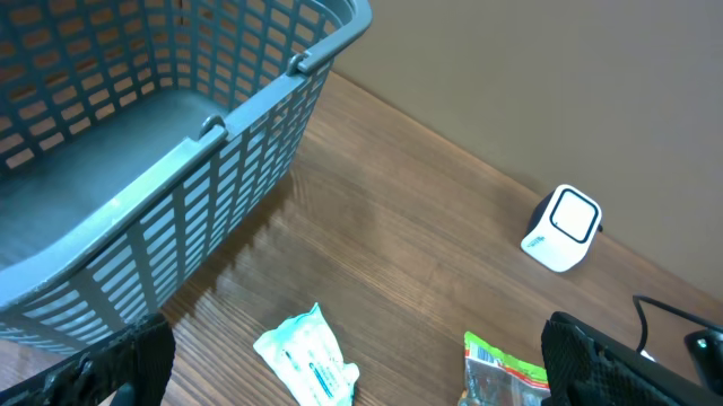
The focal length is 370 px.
### Let me know the depth of pixel x=284, y=364. [inches]
about 15.6 in

### camera-to-pixel x=495, y=115 minus camera-to-pixel x=211, y=373 (inches)?
about 11.4 in

### What's the camera depth reading for pixel x=556, y=246 (inches)?
about 23.4 in

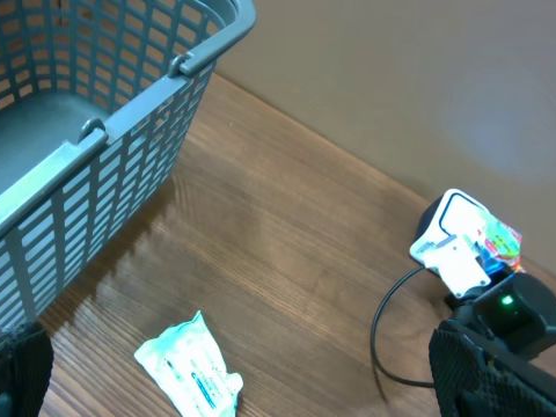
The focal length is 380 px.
### Let me know the depth of pixel x=353, y=115. [inches]
about 28.0 in

### camera-to-pixel x=360, y=257 minus camera-to-pixel x=89, y=140 (inches)?
about 16.2 in

### What's the camera depth reading for pixel x=190, y=160 (inches)?
about 23.5 in

